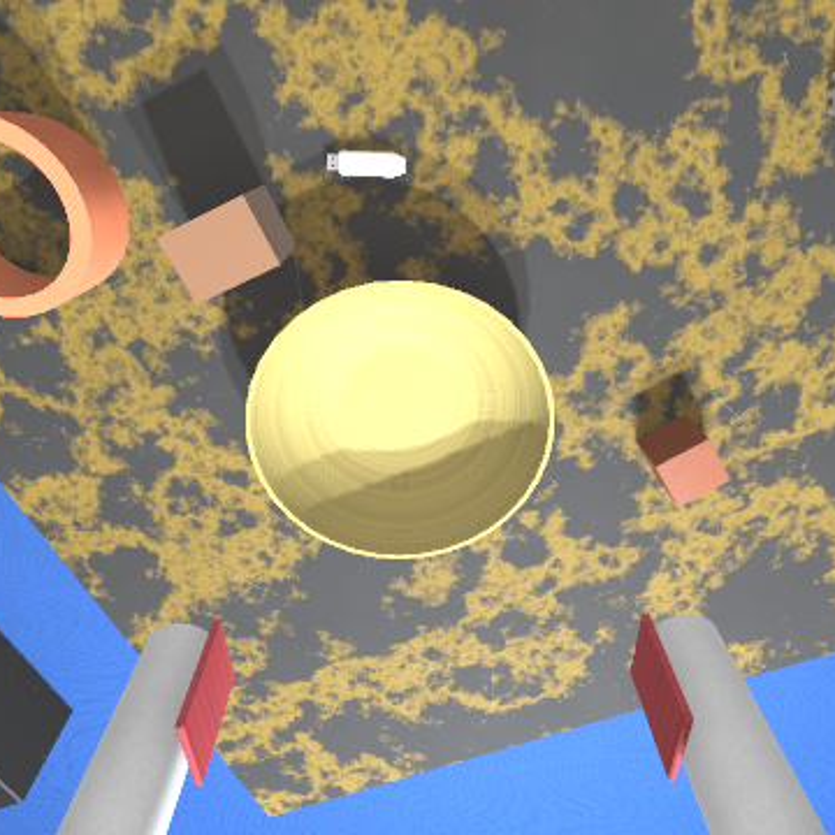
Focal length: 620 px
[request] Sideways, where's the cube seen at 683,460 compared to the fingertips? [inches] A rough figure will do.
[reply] 6 inches right.
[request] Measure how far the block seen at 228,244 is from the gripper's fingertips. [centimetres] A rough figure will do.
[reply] About 25 centimetres.
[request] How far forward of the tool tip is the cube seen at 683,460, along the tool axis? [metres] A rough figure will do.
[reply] 0.25 metres along the approach axis.
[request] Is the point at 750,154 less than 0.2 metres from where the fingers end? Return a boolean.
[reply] False
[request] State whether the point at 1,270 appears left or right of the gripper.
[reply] That's left.
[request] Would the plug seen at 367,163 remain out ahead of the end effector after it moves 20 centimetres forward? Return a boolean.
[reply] True
